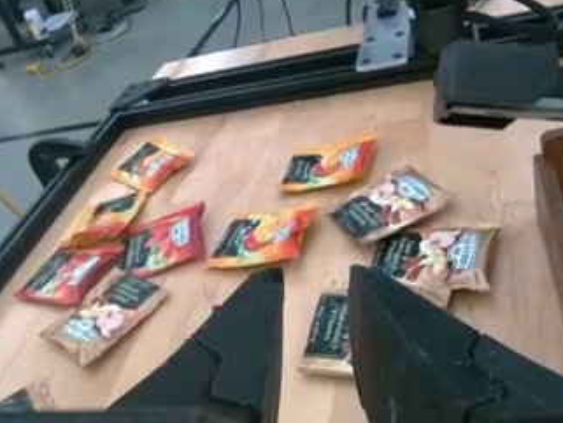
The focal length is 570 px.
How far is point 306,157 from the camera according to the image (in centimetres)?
49.1

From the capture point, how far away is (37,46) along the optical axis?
4.214 m

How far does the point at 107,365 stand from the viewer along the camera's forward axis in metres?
0.369

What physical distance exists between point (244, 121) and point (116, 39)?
12.351 ft

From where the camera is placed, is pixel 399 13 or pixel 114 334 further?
pixel 399 13

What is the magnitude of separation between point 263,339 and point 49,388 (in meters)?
0.341

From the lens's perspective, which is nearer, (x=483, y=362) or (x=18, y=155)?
(x=483, y=362)

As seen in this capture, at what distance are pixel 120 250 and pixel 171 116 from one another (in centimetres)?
21.6

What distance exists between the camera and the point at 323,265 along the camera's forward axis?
1.261 ft

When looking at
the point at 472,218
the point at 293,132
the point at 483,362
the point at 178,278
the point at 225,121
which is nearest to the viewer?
the point at 483,362

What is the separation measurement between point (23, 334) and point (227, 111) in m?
0.306

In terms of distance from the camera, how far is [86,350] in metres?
0.376

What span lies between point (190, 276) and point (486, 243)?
204mm

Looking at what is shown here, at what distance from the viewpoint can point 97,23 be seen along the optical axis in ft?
14.133

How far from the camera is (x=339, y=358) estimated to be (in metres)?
0.317

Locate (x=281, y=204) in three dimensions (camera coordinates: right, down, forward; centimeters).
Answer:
(-0.1, -0.6, 45.2)

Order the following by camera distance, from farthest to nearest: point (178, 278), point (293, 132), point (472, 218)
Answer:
point (293, 132), point (178, 278), point (472, 218)

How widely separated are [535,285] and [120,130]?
47.3cm

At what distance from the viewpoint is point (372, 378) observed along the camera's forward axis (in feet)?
0.293

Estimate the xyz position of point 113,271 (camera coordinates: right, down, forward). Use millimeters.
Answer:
(-133, 47, 443)

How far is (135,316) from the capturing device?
1.291ft

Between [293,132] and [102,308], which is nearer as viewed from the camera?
[102,308]

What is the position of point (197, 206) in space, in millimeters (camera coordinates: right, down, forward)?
(-70, -5, 464)
